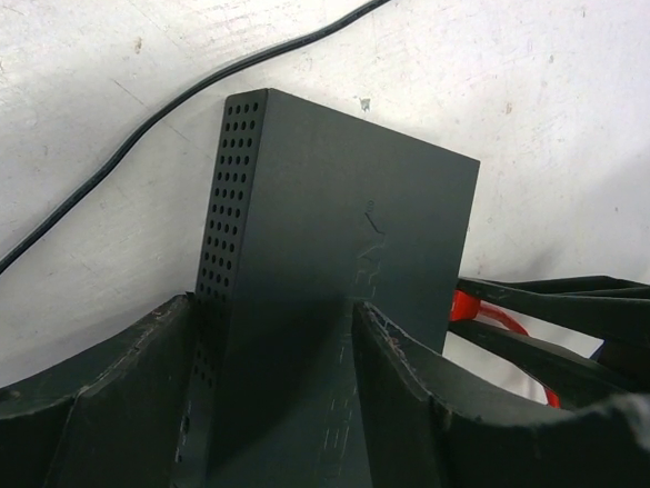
[request] how much farther is the spot at pixel (492, 10) compared to the spot at pixel (230, 368)
Use a full sentence.
[reply] Compared with the spot at pixel (230, 368), the spot at pixel (492, 10) is farther from the lens by 8.6 cm.
[request] What's the distance from my viewpoint to the switch at (331, 237)? Use a full sentence.
[reply] The switch at (331, 237) appears at a camera distance of 15.1 cm.
[request] Please report the distance between the lens and the black lead at (100, 169). Use a full sentence.
[reply] The estimated depth of the black lead at (100, 169) from the camera is 12.8 cm.
[request] So how far away from us is the spot at pixel (467, 240) in this picture? Tell me briefly.
[reply] The depth of the spot at pixel (467, 240) is 23.7 cm.
[request] please estimate depth for the spot at pixel (325, 374)
Use a full sentence.
[reply] From the lens, the spot at pixel (325, 374) is about 15.8 cm away.
[request] Let me know the depth of the spot at pixel (480, 180). Use a full sentence.
[reply] The spot at pixel (480, 180) is at a depth of 23.5 cm.
[request] What's the distance from my viewpoint to the spot at pixel (157, 448)? Use a full sentence.
[reply] Seen from the camera, the spot at pixel (157, 448) lies at a depth of 10.4 cm.
[request] How far from the camera would you say the spot at pixel (323, 320) is? Use a full sentence.
[reply] From the lens, the spot at pixel (323, 320) is about 15.4 cm away.
